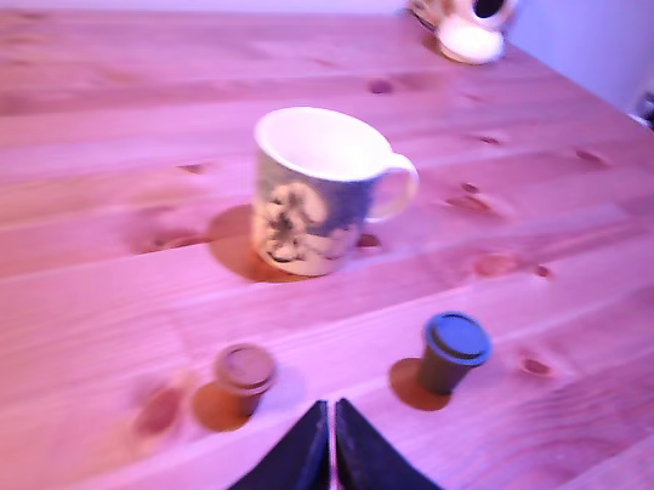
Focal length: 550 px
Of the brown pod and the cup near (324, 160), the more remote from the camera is the cup.
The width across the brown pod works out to 2.9 cm.
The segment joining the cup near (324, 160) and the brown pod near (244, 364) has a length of 17.8 cm.
